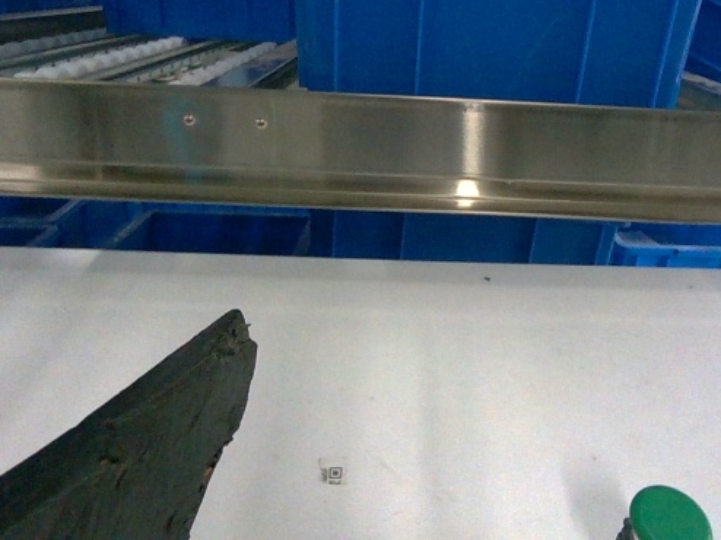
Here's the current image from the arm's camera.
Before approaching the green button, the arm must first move 9.9 cm right and 20.2 cm down.
